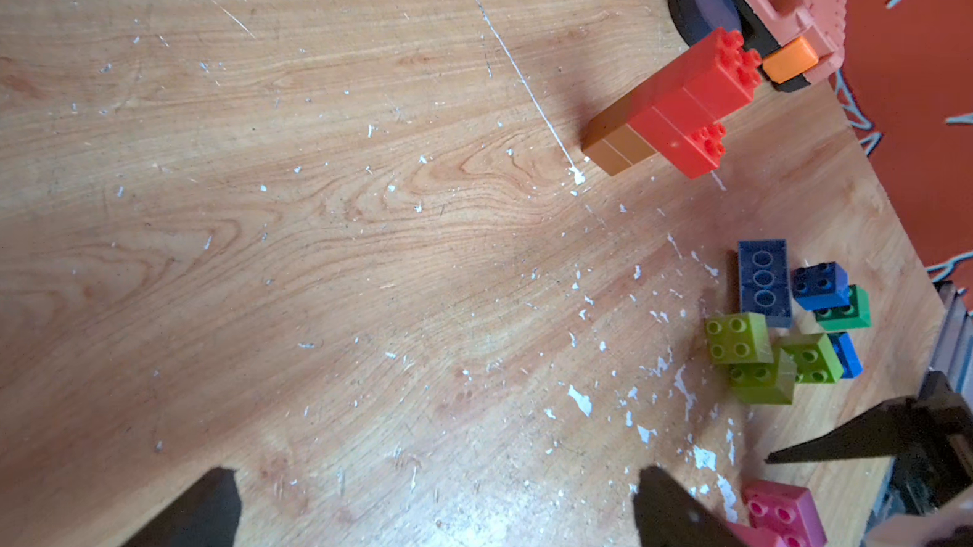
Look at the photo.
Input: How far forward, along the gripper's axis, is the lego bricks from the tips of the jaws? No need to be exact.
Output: approx. 17 cm
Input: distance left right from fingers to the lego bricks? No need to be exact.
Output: right by 21 cm
